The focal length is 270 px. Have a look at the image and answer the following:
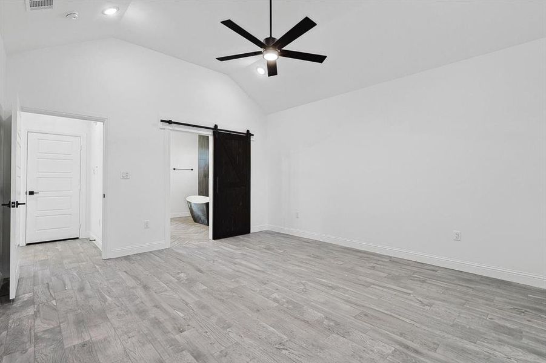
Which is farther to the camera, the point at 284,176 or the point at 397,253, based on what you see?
the point at 284,176

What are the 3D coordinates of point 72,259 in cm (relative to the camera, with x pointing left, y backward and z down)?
(297, -395, 115)

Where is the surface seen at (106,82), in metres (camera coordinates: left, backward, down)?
(2.49, -4.00, -1.48)

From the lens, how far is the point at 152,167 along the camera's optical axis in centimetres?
441

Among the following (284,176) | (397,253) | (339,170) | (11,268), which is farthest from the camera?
(284,176)

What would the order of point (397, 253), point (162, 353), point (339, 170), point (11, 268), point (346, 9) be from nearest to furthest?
point (162, 353)
point (11, 268)
point (346, 9)
point (397, 253)
point (339, 170)

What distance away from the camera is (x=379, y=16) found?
3.33 meters

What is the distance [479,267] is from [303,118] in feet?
12.3

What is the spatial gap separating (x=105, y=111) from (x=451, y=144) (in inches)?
194

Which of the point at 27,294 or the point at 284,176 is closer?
the point at 27,294

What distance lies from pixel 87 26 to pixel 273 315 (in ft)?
13.0

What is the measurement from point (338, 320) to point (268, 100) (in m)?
4.67

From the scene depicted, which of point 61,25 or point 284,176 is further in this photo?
point 284,176

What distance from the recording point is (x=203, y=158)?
8648 millimetres

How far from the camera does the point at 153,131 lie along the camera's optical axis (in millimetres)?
4449

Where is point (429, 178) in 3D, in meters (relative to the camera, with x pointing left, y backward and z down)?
(-2.20, -3.75, -0.04)

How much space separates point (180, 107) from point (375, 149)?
136 inches

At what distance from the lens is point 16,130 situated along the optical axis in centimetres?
277

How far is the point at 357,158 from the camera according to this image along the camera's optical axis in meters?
4.59

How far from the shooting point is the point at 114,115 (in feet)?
13.3

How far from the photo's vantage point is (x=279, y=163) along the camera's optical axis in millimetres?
6012

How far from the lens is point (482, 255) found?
3301 millimetres

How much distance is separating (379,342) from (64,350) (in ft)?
7.20
